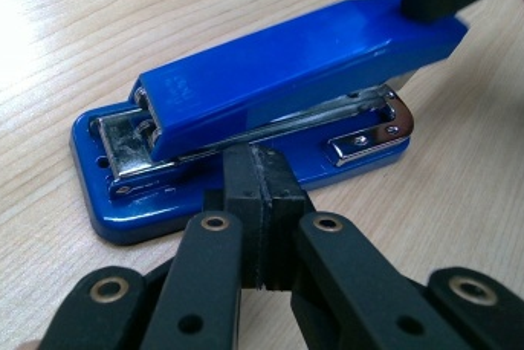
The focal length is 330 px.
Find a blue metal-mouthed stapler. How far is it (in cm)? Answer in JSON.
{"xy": [287, 90], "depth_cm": 9.3}
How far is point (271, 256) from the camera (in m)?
0.069
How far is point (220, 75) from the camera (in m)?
0.093
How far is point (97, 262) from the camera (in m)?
0.101
